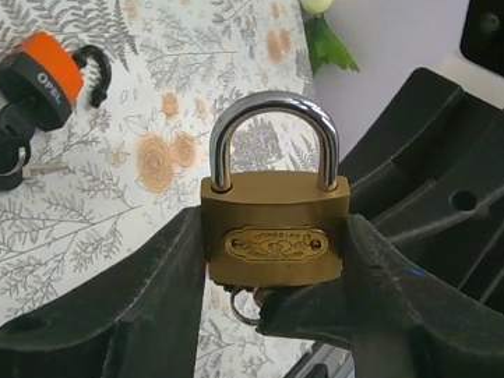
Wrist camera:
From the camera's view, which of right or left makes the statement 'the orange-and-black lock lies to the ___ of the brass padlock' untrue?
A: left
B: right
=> B
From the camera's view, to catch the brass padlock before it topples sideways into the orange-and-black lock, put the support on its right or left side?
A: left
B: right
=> A
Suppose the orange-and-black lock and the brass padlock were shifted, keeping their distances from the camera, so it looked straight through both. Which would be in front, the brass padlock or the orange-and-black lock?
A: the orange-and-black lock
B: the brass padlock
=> B
